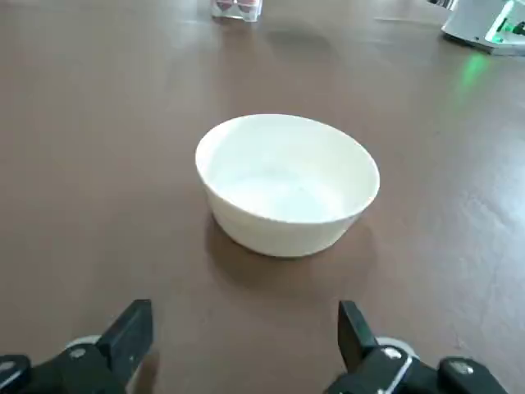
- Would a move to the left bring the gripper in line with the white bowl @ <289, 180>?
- no
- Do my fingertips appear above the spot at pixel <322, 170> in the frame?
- no
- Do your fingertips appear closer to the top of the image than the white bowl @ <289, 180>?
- no
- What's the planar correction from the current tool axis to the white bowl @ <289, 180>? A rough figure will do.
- 3 cm right; 5 cm up
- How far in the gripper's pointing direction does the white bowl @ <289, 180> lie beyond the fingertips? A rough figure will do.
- 10 cm
